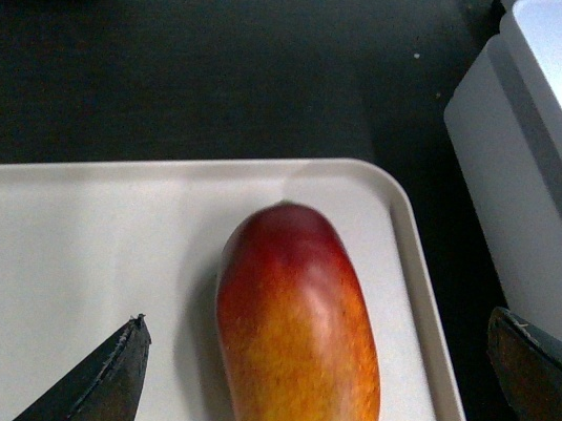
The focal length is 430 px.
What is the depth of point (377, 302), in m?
0.207
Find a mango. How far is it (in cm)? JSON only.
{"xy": [297, 349], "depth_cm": 14.0}
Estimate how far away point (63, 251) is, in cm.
21.2
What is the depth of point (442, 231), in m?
0.233
